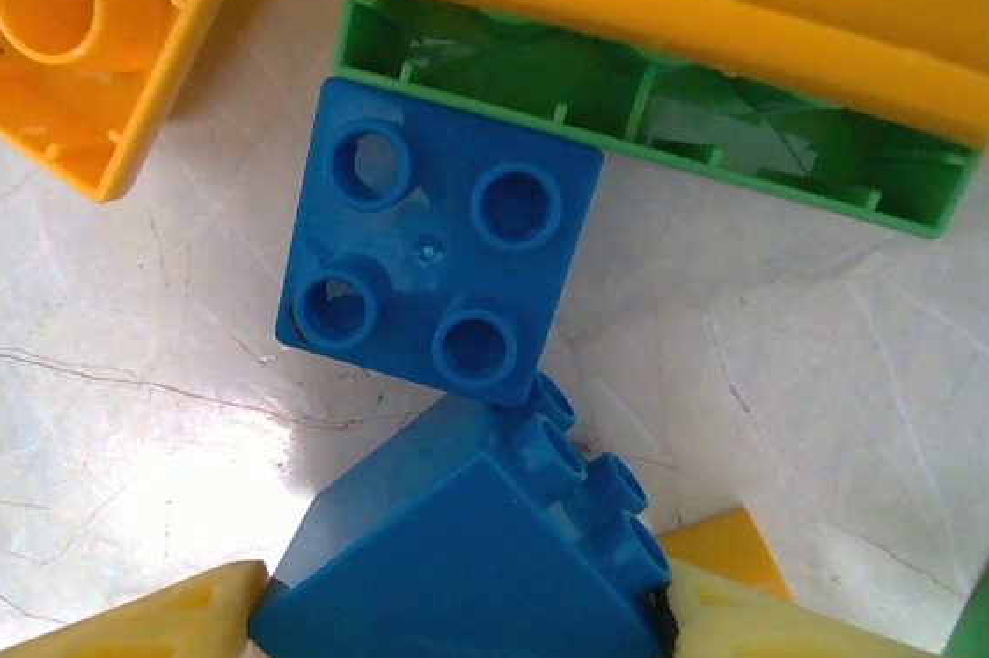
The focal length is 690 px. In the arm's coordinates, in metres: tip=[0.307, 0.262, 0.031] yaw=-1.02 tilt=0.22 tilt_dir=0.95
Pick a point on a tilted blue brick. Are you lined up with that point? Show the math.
Tilted blue brick: at (447, 586)
Going straight down, the gripper lands at: (449, 602)
Gap right in the picture ≈ 0.001 m
Gap up in the picture ≈ 0.012 m
Picture right, in the arm's axes = (cos(yaw), sin(yaw)) = (cos(-1.02), sin(-1.02)) = (0.523, -0.852)
Picture up, in the arm's axes = (-sin(yaw), cos(yaw)) = (0.852, 0.523)
Move = gap right × picture right + gap up × picture up = 0.001 × (0.523, -0.852) + 0.012 × (0.852, 0.523) = (0.011, 0.005) m
New position = tip + move = (0.307, 0.262) + (0.011, 0.005) = (0.318, 0.267) m
Length of the move = √(0.011² + 0.005²) = 0.012 m
Lined up (within 0.02 m)? 0.012 < 0.02, so yes
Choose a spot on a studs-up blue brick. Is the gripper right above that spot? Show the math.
Studs-up blue brick: at (439, 234)
Going straight down, the gripper lands at: (449, 602)
Gap right in the picture ≈ 0.000 m
Gap up in the picture ≈ 0.049 m
Picture right, in the arm's axes = (cos(yaw), sin(yaw)) = (cos(-1.02), sin(-1.02)) = (0.523, -0.852)
Picture up, in the arm's axes = (-sin(yaw), cos(yaw)) = (0.852, 0.523)
Move = gap right × picture right + gap up × picture up = 0.000 × (0.523, -0.852) + 0.049 × (0.852, 0.523) = (0.042, 0.026) m
New position = tip + move = (0.307, 0.262) + (0.042, 0.026) = (0.349, 0.288) m
Length of the move = √(0.042² + 0.026²) = 0.049 m
Lined up (within 0.02 m)? 0.049 ≥ 0.02, so no
